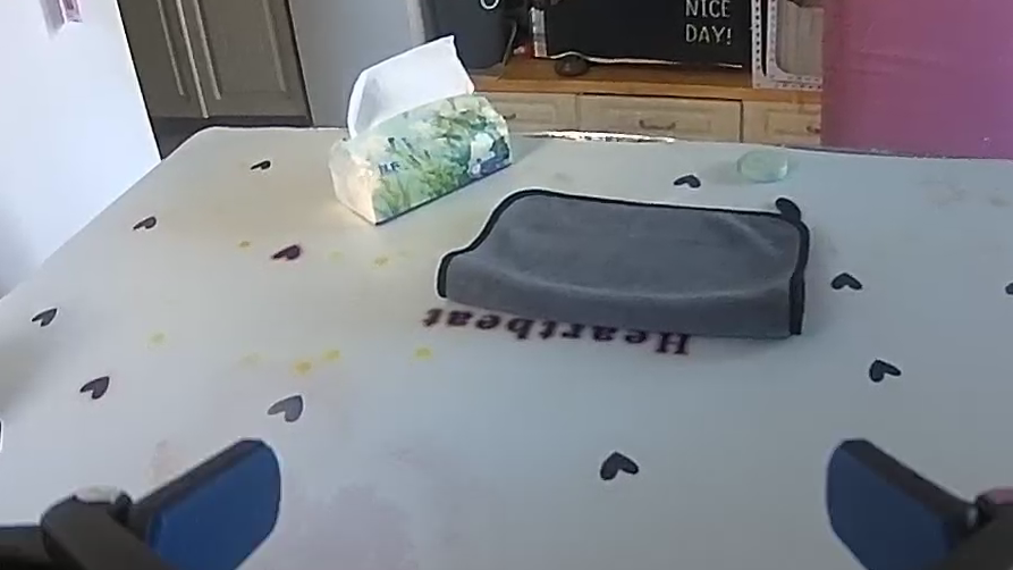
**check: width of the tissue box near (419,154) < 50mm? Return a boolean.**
false

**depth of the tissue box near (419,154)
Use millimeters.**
831mm

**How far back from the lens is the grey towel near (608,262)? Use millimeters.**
729mm

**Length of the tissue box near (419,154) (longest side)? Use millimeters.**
189mm

